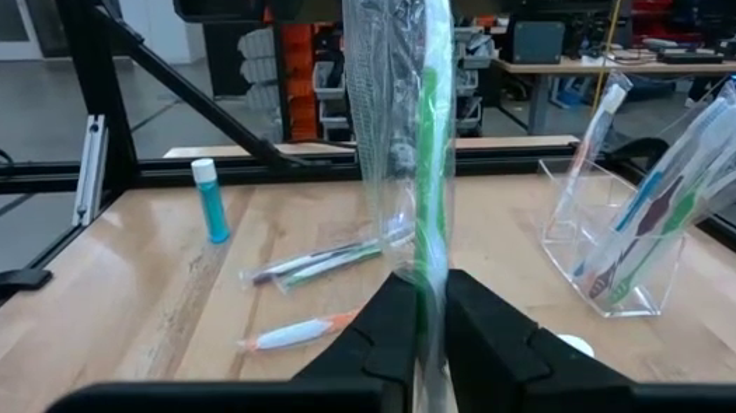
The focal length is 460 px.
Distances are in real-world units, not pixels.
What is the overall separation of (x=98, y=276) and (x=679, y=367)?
51.6 cm

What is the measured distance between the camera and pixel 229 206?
23.31 inches

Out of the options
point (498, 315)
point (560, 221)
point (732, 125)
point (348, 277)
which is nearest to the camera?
point (498, 315)

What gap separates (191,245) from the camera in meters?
0.504

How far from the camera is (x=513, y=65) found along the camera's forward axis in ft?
6.891

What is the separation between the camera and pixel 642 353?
1.105 feet

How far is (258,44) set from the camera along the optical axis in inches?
100.19

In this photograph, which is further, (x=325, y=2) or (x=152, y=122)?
(x=152, y=122)

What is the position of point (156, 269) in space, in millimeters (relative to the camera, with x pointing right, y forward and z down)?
(-213, 461, 64)

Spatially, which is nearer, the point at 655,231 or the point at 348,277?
the point at 655,231

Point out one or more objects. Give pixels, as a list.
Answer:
- wrapper [398, 111]

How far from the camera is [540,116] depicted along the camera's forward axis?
249.2cm

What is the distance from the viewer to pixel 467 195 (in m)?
0.606

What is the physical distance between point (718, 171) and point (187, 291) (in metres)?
0.446

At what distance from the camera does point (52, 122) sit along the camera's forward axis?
3.605 m

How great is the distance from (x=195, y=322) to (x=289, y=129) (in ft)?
7.967

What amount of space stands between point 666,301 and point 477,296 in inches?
15.63

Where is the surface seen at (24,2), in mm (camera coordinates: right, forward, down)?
(-3559, 4799, -2121)
